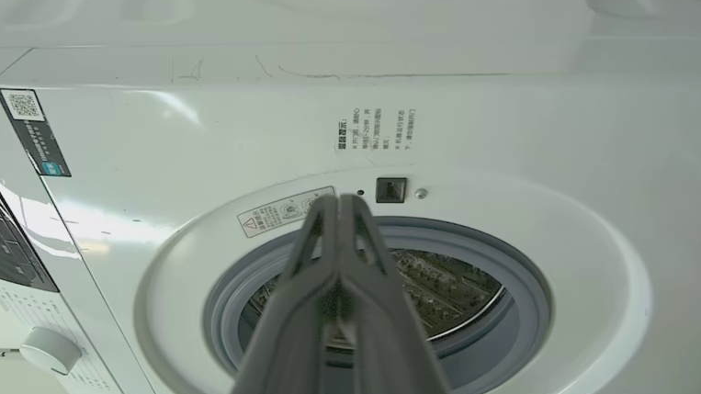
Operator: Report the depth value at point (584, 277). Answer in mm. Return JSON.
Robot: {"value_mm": 415}
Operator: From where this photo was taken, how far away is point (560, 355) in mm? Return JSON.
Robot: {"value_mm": 505}
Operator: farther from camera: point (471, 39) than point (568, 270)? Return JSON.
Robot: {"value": false}
